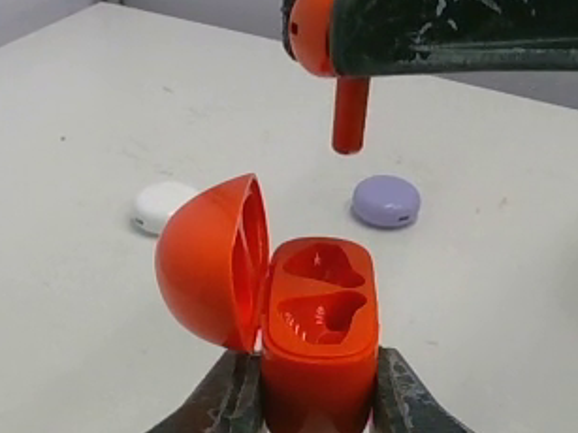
**Question:** Pixel [200, 51] or pixel [272, 200]: which one is nearer the camera?
[A] pixel [272, 200]
[B] pixel [200, 51]
**Answer:** A

**Question:** What distance is pixel [368, 170] from the camera at?
[A] 59.7 cm
[B] 126.1 cm
**Answer:** A

**Question:** What distance separates pixel [437, 130] from the camera?
[A] 104.8 cm
[B] 65.7 cm
**Answer:** B

**Question:** distance camera pixel [134, 187]
[A] 35.4 cm
[B] 56.5 cm
**Answer:** B

